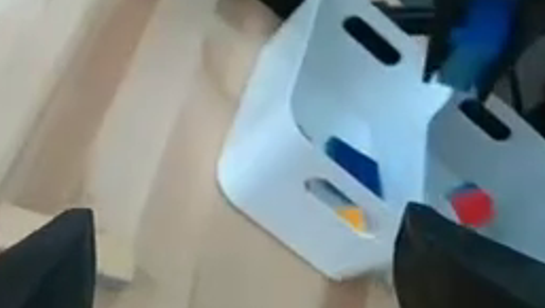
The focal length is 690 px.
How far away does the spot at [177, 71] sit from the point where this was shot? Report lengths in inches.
The distance from the camera to the spot at [177, 71] is 19.0 in.

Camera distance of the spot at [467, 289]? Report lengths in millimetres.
The camera is separated from the spot at [467, 289] by 87 mm.

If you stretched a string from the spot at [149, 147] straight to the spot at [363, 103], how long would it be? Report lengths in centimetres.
Measured point to point, the spot at [149, 147] and the spot at [363, 103] are 22.9 cm apart.

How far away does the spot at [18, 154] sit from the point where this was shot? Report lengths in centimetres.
The spot at [18, 154] sits 35.7 cm from the camera.

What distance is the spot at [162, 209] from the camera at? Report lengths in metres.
The estimated depth of the spot at [162, 209] from the camera is 0.408 m.

